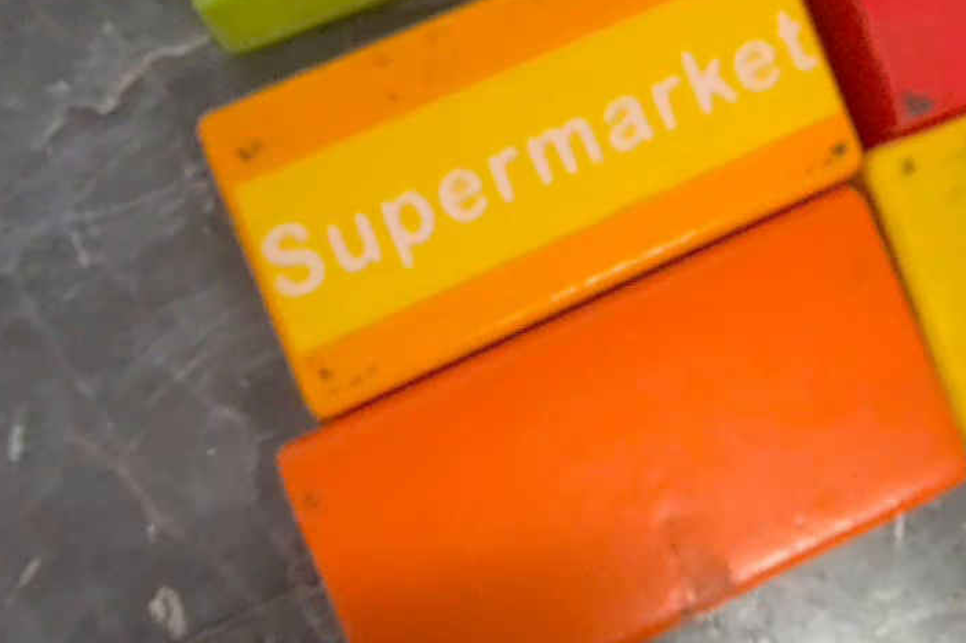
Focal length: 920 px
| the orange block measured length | 6 cm |
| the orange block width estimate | 3 cm |
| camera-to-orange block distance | 9 cm |
